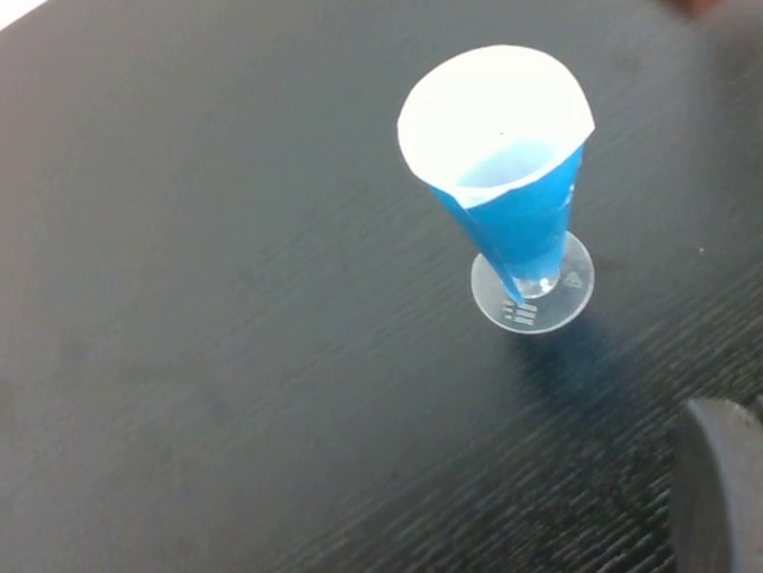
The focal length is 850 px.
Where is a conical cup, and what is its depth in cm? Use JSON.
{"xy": [507, 193], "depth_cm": 25.3}
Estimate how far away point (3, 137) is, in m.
0.494
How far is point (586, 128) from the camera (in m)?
0.254
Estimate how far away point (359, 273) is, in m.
0.398
